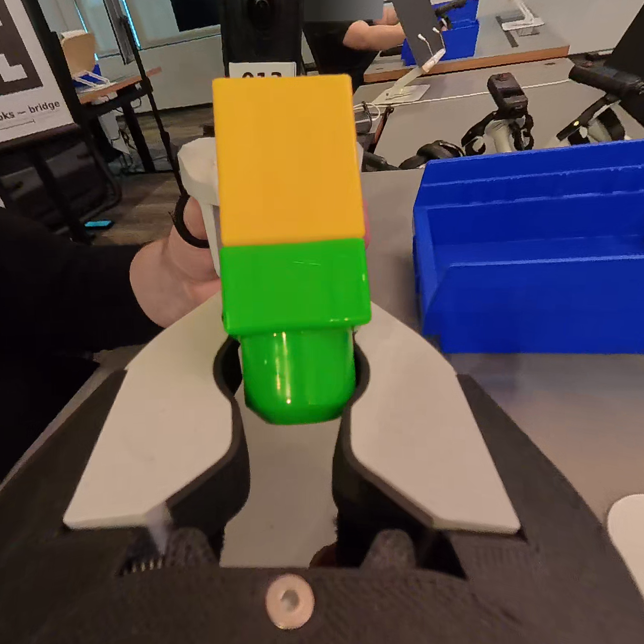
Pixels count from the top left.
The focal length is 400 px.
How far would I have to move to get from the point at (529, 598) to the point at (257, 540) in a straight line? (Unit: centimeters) Looks like 23.8 centimeters.
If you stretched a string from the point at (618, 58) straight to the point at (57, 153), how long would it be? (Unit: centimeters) Close to 193.9 centimeters.
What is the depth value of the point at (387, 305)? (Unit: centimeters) I'd estimate 43.2 centimeters.
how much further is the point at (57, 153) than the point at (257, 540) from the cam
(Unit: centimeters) It's 129.1 centimeters deeper.
